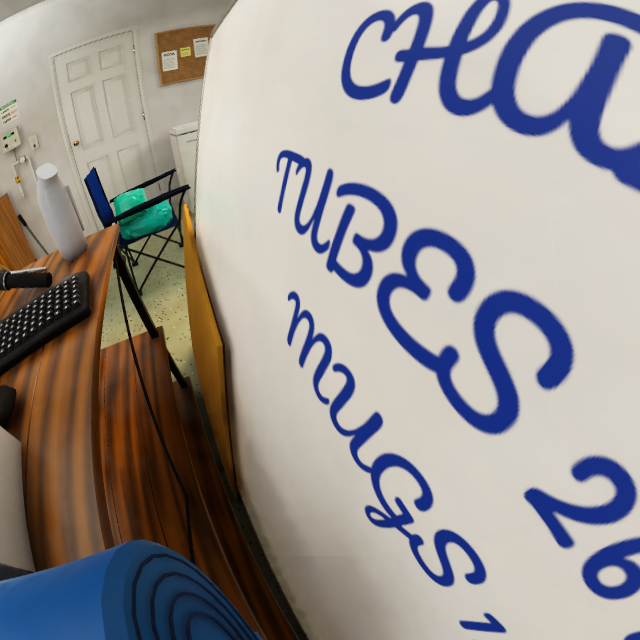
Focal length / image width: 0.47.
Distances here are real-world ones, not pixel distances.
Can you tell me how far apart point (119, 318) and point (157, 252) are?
752mm

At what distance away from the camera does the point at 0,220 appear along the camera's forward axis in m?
1.453

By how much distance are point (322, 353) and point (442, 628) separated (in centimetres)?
16.5

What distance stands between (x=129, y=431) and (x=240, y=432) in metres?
0.396

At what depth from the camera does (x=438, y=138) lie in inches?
2.77

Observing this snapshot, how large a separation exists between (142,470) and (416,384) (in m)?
0.740

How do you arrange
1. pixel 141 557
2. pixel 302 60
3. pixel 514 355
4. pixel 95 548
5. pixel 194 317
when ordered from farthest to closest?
pixel 194 317
pixel 95 548
pixel 302 60
pixel 141 557
pixel 514 355

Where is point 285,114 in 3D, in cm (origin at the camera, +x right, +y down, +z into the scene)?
(-2.1, -12.7, 15.5)

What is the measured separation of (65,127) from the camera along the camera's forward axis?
65.49 inches

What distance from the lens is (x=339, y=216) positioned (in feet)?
0.404

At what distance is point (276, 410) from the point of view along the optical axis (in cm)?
25.6

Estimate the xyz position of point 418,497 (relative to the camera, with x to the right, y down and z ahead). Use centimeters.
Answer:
(3.9, 7.0, 10.0)

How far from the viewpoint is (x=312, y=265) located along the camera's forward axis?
0.152 meters

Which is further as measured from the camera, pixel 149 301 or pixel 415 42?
pixel 149 301

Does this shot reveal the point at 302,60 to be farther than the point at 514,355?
Yes

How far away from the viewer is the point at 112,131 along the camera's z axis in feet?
6.568

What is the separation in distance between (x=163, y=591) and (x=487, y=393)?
164 millimetres

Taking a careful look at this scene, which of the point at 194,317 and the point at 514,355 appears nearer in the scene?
the point at 514,355

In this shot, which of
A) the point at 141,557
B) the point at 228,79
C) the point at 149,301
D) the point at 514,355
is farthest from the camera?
the point at 149,301

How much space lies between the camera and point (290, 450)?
24.0cm

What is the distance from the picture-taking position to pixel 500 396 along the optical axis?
67mm

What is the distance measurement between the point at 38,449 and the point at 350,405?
1.225ft

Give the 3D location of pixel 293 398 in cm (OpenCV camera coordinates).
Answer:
(-1.9, 5.6, 20.9)
